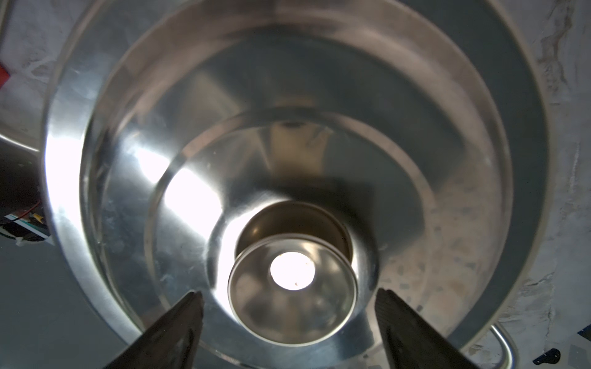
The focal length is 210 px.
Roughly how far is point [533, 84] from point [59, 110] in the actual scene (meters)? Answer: about 0.218 meters
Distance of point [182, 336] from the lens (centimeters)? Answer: about 7.9 centimeters
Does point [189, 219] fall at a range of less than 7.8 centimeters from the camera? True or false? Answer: false
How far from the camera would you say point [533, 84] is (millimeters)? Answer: about 90 millimeters
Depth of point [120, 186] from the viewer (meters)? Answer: about 0.115 meters
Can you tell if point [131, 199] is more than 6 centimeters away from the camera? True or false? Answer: true
